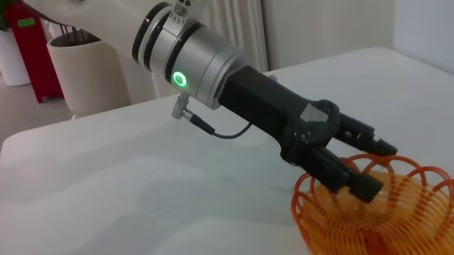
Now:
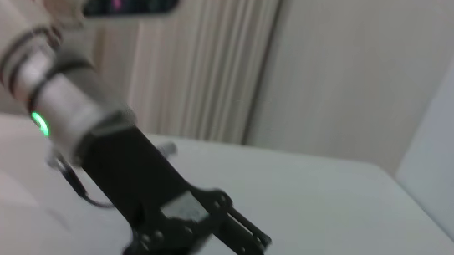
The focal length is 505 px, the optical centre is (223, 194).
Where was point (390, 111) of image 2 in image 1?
[382, 5]
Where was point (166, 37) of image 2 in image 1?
hidden
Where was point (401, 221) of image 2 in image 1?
[404, 79]
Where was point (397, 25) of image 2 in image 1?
out of view
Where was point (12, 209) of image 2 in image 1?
[82, 177]
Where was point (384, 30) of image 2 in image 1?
out of view
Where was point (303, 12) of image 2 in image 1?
out of view
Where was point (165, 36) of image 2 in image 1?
hidden
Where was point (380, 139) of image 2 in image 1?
[384, 34]
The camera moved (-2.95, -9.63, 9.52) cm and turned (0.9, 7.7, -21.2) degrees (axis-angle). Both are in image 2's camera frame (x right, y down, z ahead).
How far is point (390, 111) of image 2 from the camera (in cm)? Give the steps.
Same point in image 1: (382, 5)
Lens distortion: small
With the camera's turn undone = (382, 5) rotated by (-0.9, -7.7, 21.2) degrees = (364, 76)
Disparity in y = 76 − 111 = -35 px
Pixels from centre = 76 − 194 = -118 px
Depth = (focal length × move down − pixels from centre × move ahead) / disparity = (505 × (-9.63) − (-118) × 9.52) / (-35) = (-4863.15 − (-1123.36)) / (-35) = -3739.79 / (-35) = 106.9 cm
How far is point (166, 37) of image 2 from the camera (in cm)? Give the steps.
Same point in image 1: hidden, so can't triangulate
Estimated depth ≈ 158.0 cm
